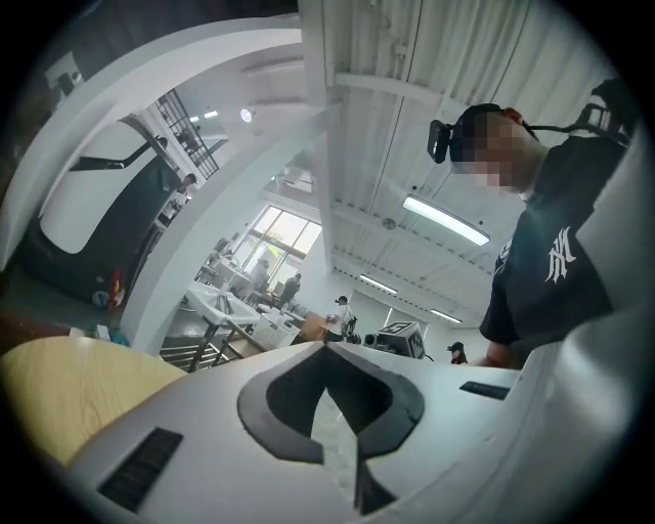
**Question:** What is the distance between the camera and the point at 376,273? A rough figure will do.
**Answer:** About 406 cm

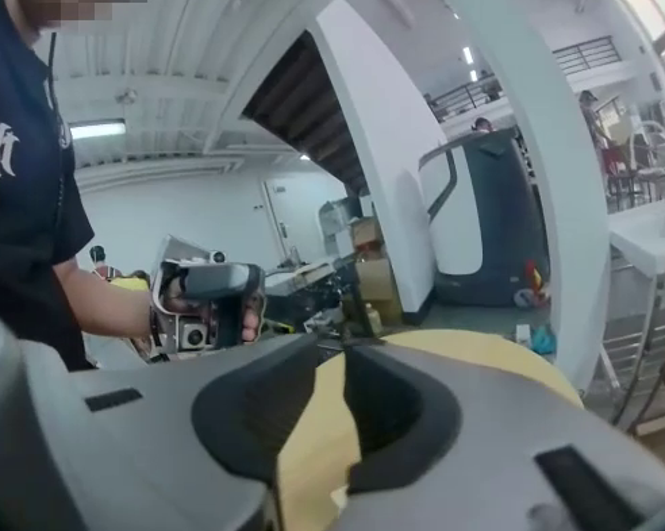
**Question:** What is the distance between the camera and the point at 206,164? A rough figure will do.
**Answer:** About 250 cm

